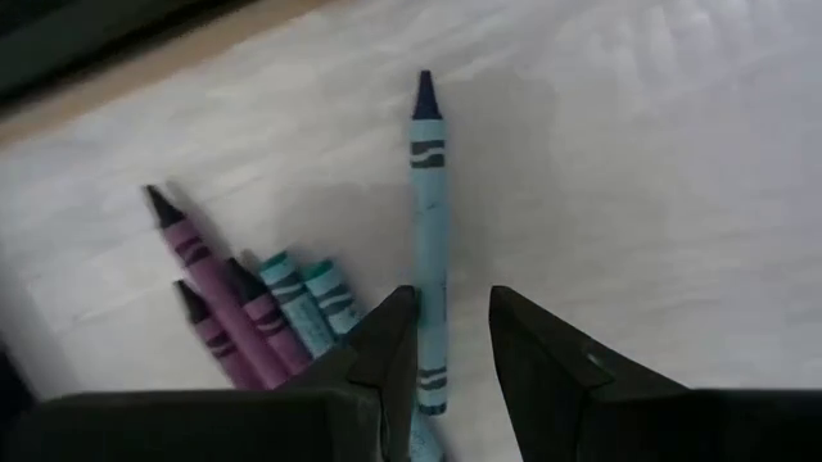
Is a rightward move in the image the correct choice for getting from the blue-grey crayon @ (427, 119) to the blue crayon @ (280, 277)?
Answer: No
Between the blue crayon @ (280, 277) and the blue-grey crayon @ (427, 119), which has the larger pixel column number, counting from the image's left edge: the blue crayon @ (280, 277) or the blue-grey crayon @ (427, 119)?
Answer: The blue-grey crayon
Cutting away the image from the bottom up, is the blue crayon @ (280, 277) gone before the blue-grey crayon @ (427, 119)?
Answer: Yes
